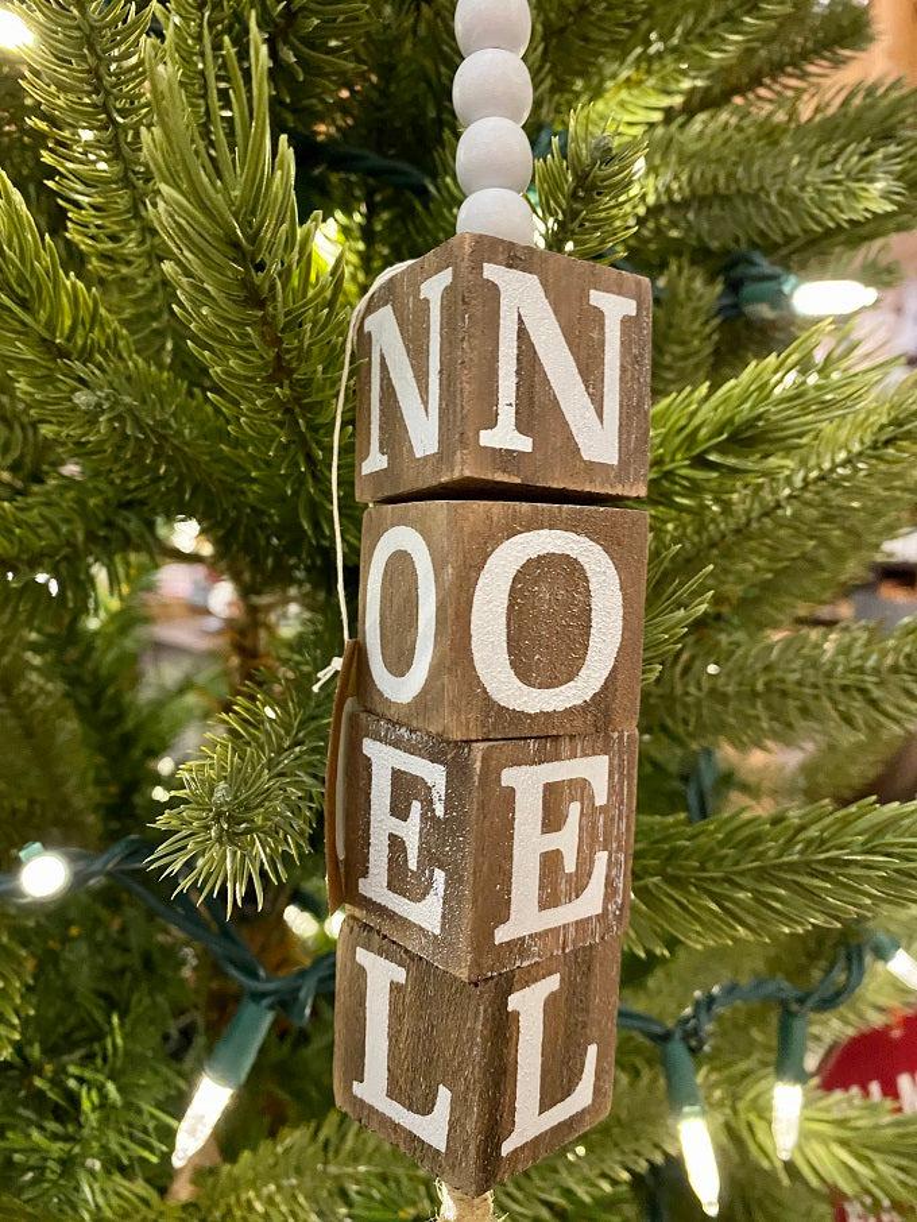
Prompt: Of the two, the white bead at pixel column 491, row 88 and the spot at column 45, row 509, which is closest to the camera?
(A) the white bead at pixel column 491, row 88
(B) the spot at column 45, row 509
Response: A

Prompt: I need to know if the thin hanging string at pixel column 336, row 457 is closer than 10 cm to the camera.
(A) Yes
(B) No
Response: B

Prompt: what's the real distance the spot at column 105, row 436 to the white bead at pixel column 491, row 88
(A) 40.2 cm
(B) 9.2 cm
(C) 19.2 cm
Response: B

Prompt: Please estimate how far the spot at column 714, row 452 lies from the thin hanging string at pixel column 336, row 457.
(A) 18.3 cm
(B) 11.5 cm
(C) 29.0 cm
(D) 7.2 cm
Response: D

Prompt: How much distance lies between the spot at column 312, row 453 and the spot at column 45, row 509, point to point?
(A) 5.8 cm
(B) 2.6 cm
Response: A

